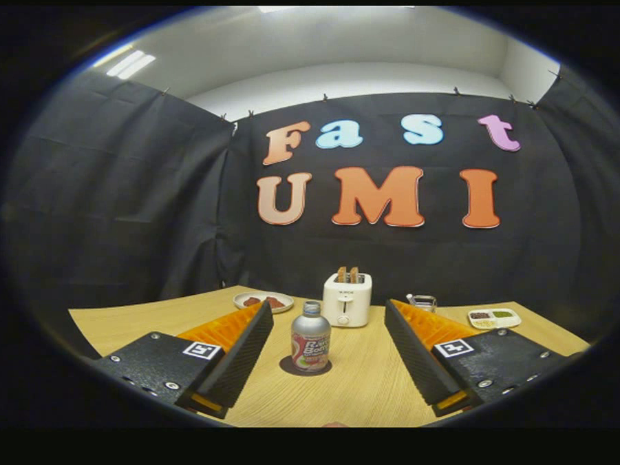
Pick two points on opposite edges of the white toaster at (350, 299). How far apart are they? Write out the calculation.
Physical span ~ 12.9 cm
Edge pixels: (322, 298), (370, 301)
Span in pixels = sqrt((370 - 322)**2 + (301 - 298)**2) = 48 px
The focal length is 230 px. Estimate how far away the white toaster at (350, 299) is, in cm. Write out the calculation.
Depth = focal length * physical span / span in pixels = 230 * 12.9 / 48 = 61.8 cm
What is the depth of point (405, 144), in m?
0.85
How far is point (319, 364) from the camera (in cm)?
34.5
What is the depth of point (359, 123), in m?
0.93
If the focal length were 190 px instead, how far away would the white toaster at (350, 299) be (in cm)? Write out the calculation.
Depth = focal length * physical span / span in pixels = 190 * 12.9 / 48 = 51.1 cm
